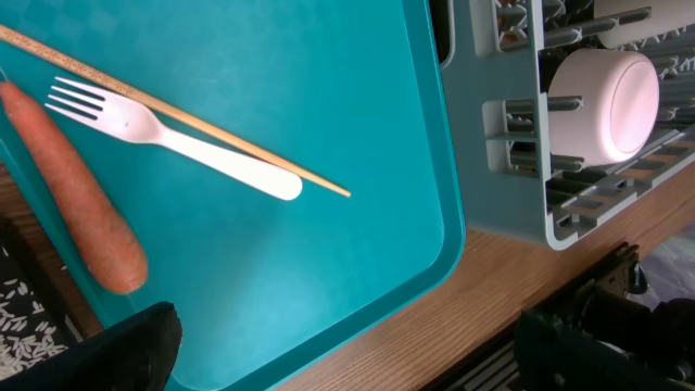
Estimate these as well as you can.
(1) Which direction, left or right, would you tug the carrot to get it nearer the middle of the image?
Solution: right
(2) In a list sorted by decreasing x-coordinate, would an object exactly at the image centre come after or before the carrot?
Solution: before
